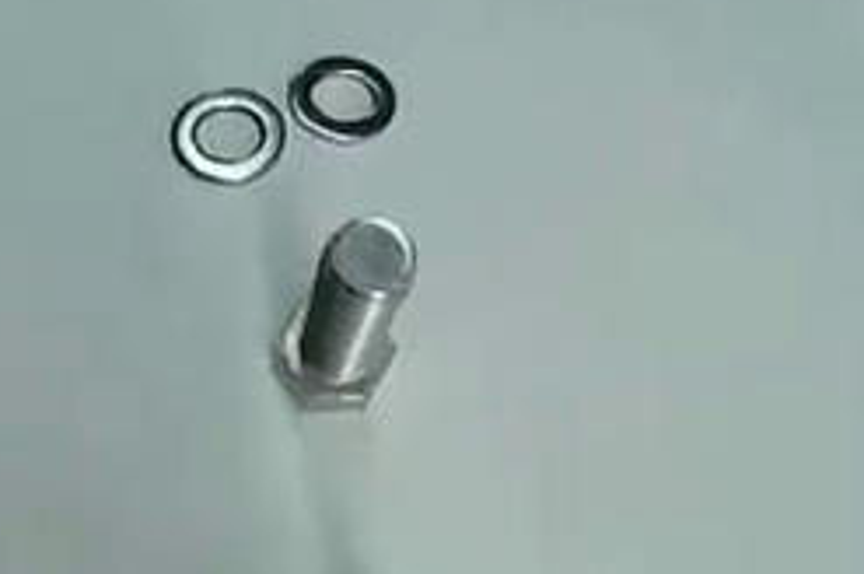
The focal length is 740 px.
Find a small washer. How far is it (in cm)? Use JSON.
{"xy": [225, 173], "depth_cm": 21.6}
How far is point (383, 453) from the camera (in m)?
0.196
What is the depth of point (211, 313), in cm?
20.1
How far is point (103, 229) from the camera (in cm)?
20.4
